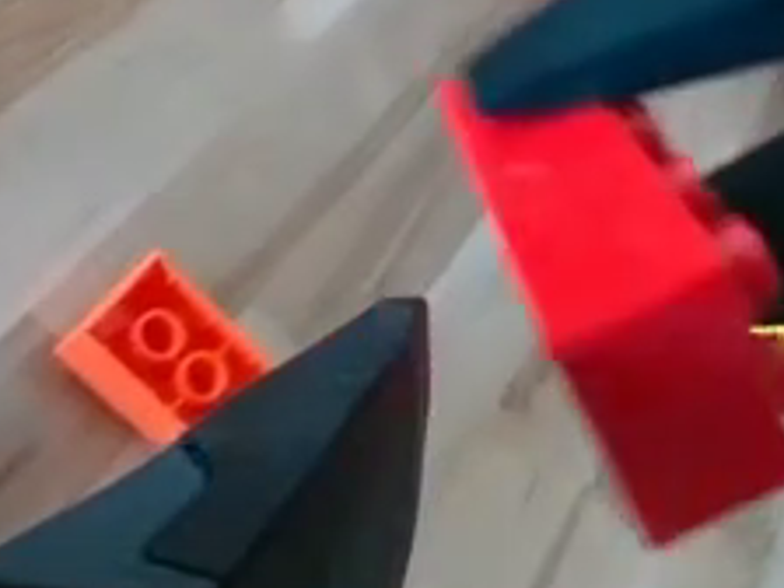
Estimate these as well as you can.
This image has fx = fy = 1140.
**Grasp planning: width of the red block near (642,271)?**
about 2.3 cm

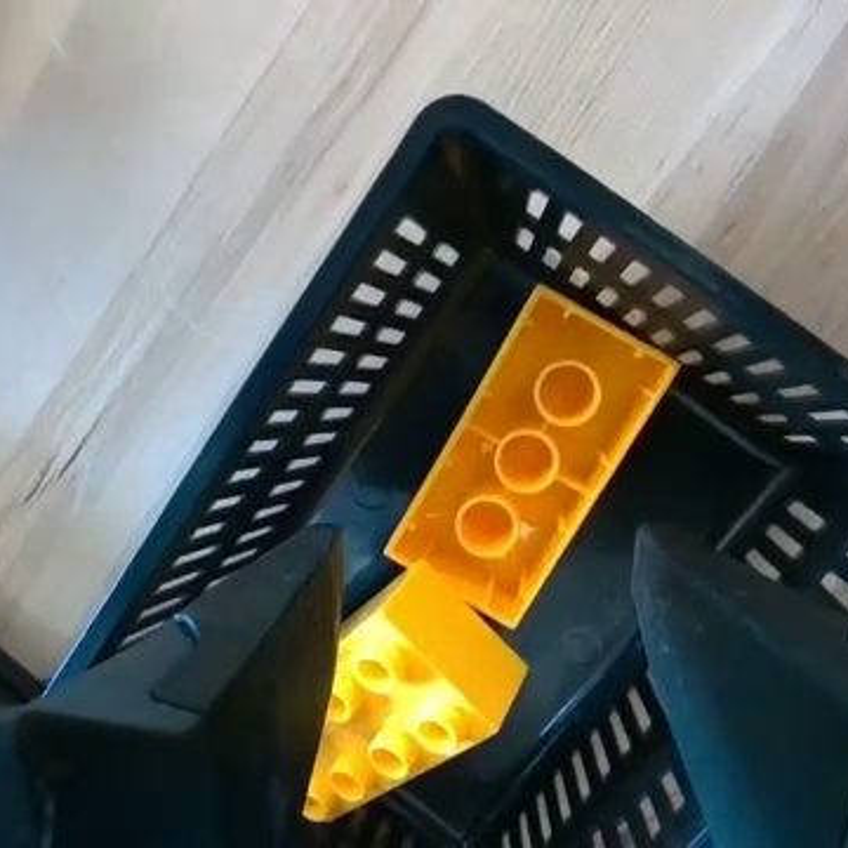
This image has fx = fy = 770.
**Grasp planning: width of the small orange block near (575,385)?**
about 3.1 cm

